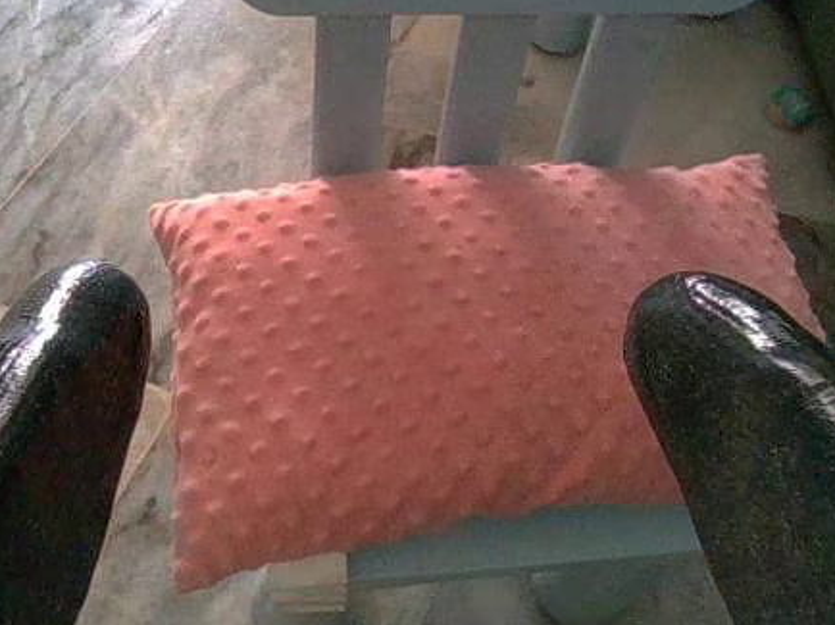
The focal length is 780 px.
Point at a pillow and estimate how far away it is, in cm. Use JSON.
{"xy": [470, 347], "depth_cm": 45.2}
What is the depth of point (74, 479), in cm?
7.8
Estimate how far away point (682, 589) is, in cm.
76.4
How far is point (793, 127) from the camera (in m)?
1.04
